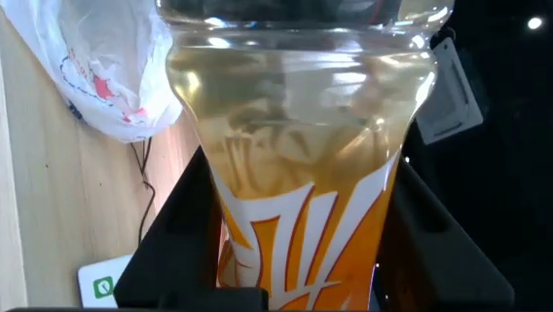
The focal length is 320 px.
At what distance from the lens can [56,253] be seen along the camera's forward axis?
0.301 metres

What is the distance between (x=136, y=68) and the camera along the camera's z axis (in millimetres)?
585

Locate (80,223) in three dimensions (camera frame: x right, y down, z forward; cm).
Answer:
(-22.7, 7.8, 36.0)

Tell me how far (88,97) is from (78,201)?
0.430 feet

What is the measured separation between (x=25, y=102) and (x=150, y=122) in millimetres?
223

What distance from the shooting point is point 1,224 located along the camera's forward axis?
245 millimetres

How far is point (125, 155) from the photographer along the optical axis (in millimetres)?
603

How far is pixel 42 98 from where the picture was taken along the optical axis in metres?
0.344

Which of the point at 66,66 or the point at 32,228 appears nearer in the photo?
the point at 32,228

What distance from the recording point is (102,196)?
443 millimetres

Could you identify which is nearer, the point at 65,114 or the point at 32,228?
the point at 32,228

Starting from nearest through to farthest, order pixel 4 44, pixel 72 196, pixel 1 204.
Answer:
1. pixel 1 204
2. pixel 4 44
3. pixel 72 196

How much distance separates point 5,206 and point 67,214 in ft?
0.286

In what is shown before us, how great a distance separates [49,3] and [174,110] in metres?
0.245

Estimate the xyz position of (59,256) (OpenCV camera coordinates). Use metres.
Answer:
(-0.212, 0.099, 0.305)

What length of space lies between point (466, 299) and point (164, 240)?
0.068m

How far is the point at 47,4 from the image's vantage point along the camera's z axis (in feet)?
1.182

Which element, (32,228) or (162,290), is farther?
(32,228)

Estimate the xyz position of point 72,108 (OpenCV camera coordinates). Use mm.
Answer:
(-269, -62, 408)

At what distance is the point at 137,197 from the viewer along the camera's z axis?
608mm

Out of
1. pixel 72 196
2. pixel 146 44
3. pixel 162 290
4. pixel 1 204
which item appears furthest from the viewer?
pixel 146 44

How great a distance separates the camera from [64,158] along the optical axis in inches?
14.23
